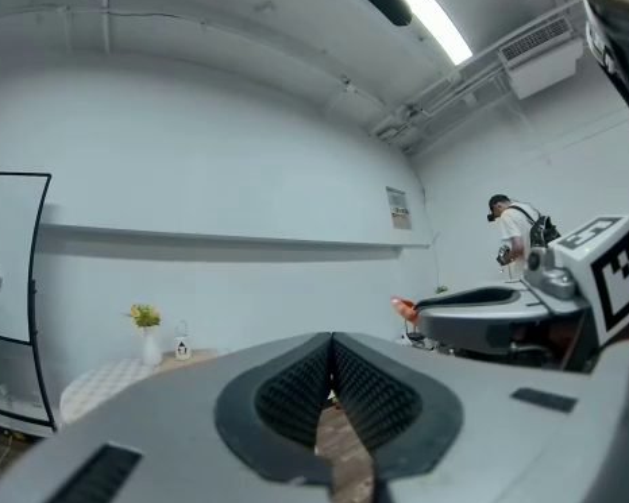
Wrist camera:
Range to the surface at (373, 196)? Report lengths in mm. about 1921 millimeters
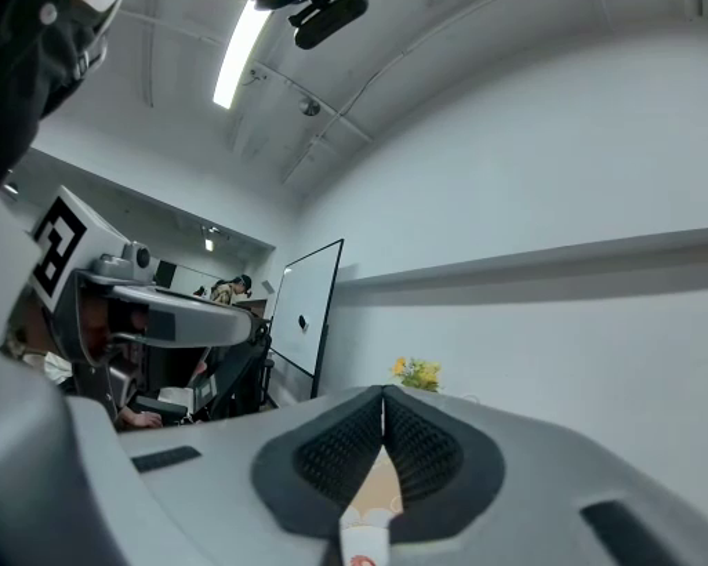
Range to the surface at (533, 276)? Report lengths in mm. about 602 millimeters
